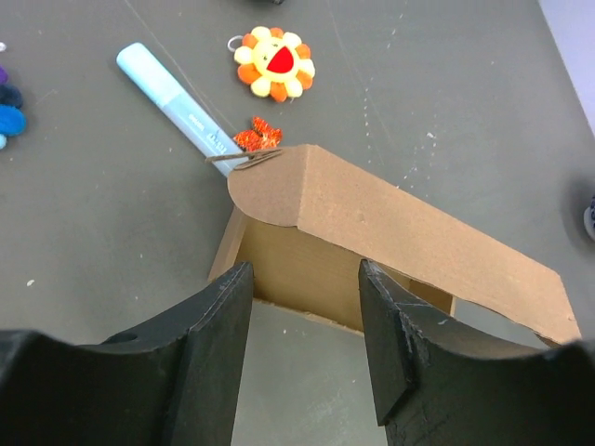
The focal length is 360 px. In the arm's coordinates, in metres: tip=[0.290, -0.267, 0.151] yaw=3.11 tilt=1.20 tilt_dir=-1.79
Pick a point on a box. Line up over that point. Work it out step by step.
Box: pixel (310, 214)
Going straight down, the gripper lands at: (227, 295)
Offset right in the picture ≈ -0.004 m
Offset up in the picture ≈ 0.020 m
Picture right, in the arm's axes = (cos(yaw), sin(yaw)) = (cos(3.11), sin(3.11)) = (-1.000, 0.032)
Picture up, in the arm's axes = (-sin(yaw), cos(yaw)) = (-0.032, -1.000)
Move = offset right · picture right + offset up · picture up = -0.004 · (-1.000, 0.032) + 0.020 · (-0.032, -1.000) = (0.003, -0.020) m
Goal = tip + move = (0.290, -0.267) + (0.003, -0.020) = (0.293, -0.287) m
Distance to move = √(0.003² + (-0.020)²) = 0.02022 m
Already lined up (within 0.02 m)? 0.02022 ≥ 0.02, so no
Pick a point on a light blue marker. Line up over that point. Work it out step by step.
Light blue marker: pixel (135, 59)
Going straight down, the gripper lands at: (227, 295)
Offset right in the picture ≈ -0.082 m
Offset up in the picture ≈ 0.157 m
Picture right, in the arm's axes = (cos(yaw), sin(yaw)) = (cos(3.11), sin(3.11)) = (-1.000, 0.032)
Picture up, in the arm's axes = (-sin(yaw), cos(yaw)) = (-0.032, -1.000)
Move = offset right · picture right + offset up · picture up = -0.082 · (-1.000, 0.032) + 0.157 · (-0.032, -1.000) = (0.077, -0.160) m
Goal = tip + move = (0.290, -0.267) + (0.077, -0.160) = (0.367, -0.427) m
Distance to move = √(0.077² + (-0.160)²) = 0.178 m
Already lined up (within 0.02 m)? 0.178 ≥ 0.02, so no
